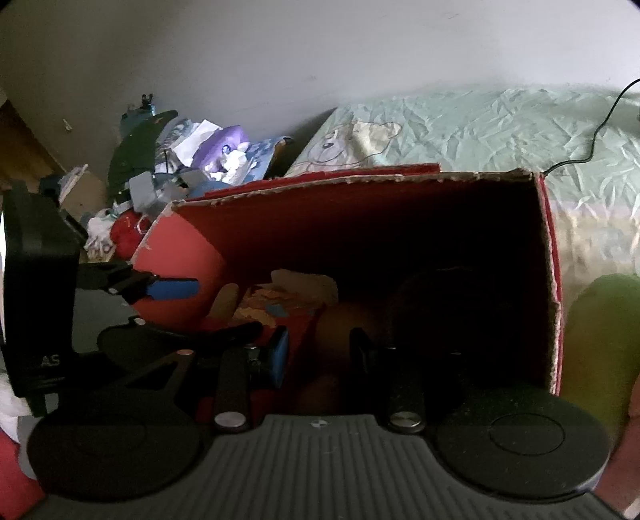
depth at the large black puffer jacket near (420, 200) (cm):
Not in view.
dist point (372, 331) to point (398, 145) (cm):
30.5
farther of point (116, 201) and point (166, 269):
point (116, 201)
